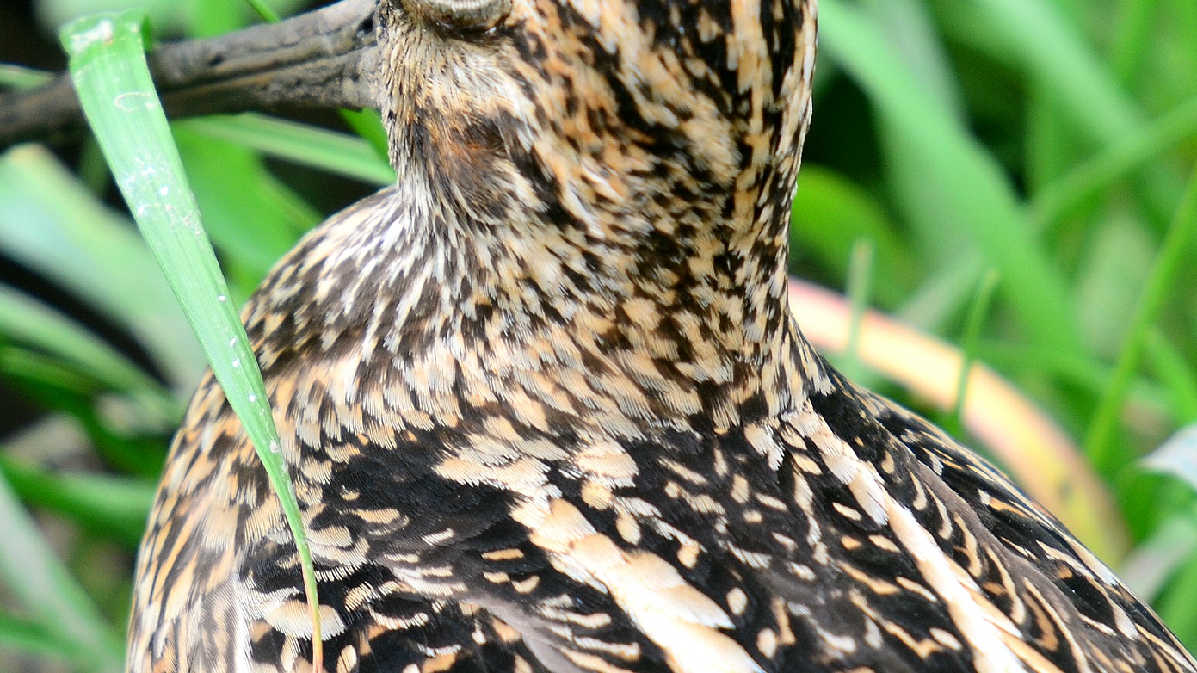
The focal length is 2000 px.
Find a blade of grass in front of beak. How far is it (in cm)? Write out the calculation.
Location: (176, 230)
Opposite edges: (88, 17), (316, 667)
Apparent span = √((316 − 88)² + (667 − 17)²) = 689 px
Actual span ≈ 5.8 cm
Depth = focal length × actual span ÷ apparent span = 2000 × 5.8 ÷ 689 = 16.8 cm
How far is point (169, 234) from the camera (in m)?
0.166
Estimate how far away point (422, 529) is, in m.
0.175
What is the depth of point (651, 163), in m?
0.162
